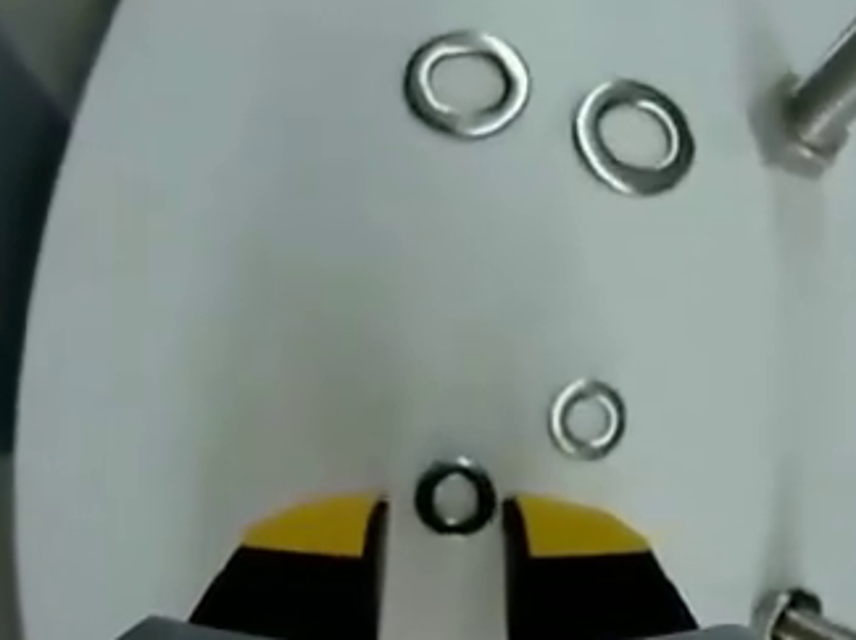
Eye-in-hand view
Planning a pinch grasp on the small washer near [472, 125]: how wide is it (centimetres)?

Something like 3.4 centimetres.

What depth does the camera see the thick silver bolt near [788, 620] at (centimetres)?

The depth is 9.8 centimetres.

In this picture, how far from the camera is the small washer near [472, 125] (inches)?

Somewhere near 5.8 inches.

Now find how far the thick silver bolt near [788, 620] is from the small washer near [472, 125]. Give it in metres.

Estimated: 0.160 metres.

